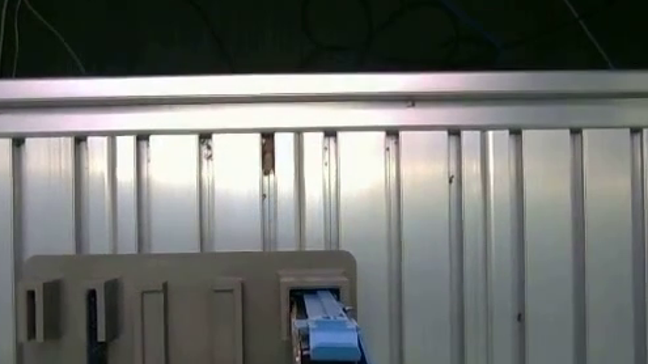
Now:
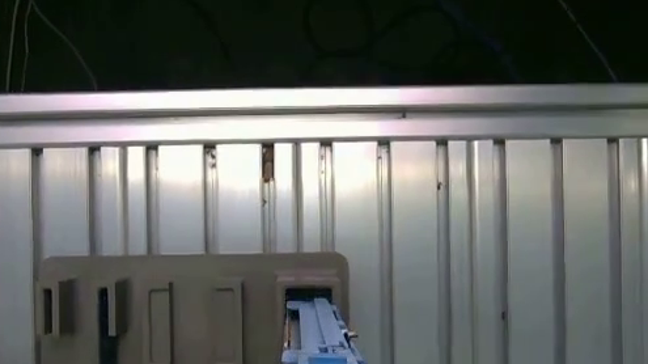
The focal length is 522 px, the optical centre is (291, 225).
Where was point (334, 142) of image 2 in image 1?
[339, 131]
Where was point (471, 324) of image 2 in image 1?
[486, 326]
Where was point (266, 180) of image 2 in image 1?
[266, 172]
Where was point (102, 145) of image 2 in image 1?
[89, 135]
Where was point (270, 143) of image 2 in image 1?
[270, 132]
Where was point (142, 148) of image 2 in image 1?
[132, 138]
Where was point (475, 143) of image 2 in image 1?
[490, 133]
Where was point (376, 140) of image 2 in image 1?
[384, 130]
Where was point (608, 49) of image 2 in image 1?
[609, 44]
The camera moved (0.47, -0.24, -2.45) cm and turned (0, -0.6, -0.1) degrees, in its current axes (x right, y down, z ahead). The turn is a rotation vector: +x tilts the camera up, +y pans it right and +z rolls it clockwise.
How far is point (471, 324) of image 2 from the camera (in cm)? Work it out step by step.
In image 1: (486, 326)
Lens distortion: small
With the camera's turn undone = (486, 326) rotated by (0, 0.6, 0.1) degrees = (492, 327)
Disparity in x = 492 - 471 = 21 px
Pixels from centre = 492 - 291 = 201 px
Depth = (focal length * move right - pixels from centre * move ahead) / disparity = (522 * 0.47 - 201 * (-2.45)) / 21 = (245.34 - (-492.45)) / 21 = 737.79 / 21 = 35.1 cm
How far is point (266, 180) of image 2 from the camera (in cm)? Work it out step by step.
In image 1: (266, 172)
Lens distortion: small
With the camera's turn undone = (266, 172) rotated by (0, 0.6, 0.1) degrees = (272, 172)
Disparity in y = 172 - 180 = -8 px, too small to triangulate
Estimated depth: about 35.6 cm
